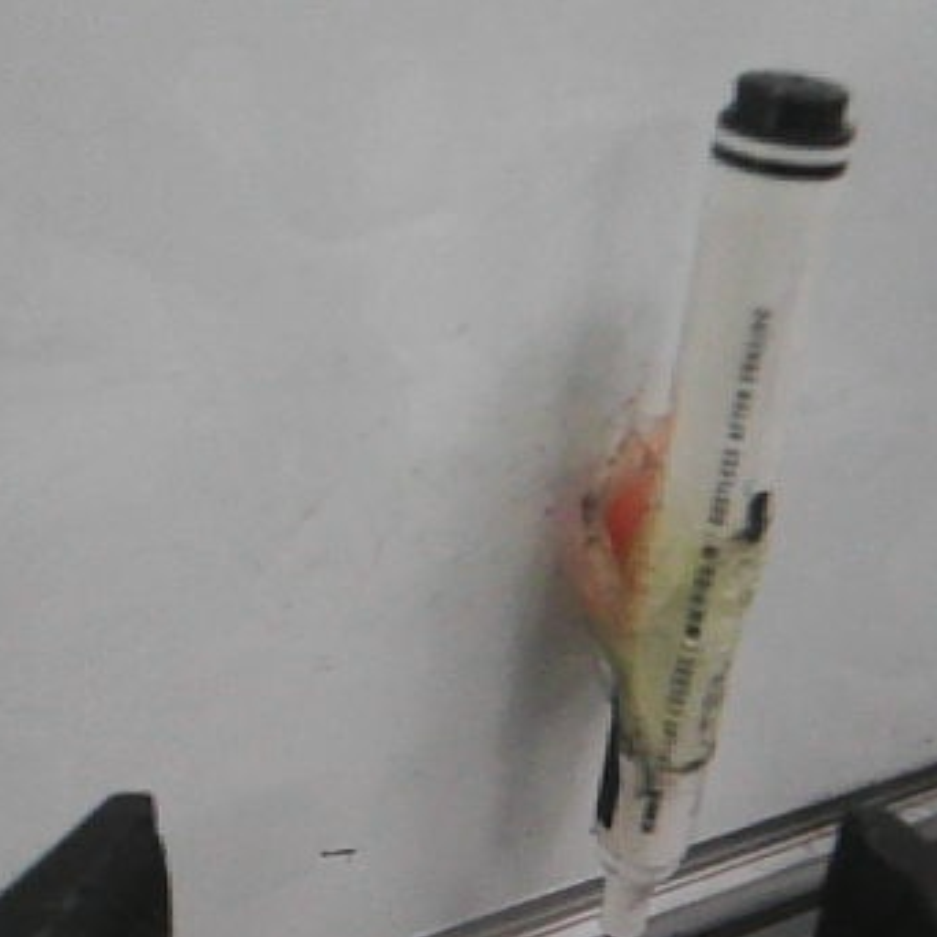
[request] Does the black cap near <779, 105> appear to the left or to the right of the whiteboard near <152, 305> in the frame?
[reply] right
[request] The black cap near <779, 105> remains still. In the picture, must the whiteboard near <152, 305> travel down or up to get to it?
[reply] up
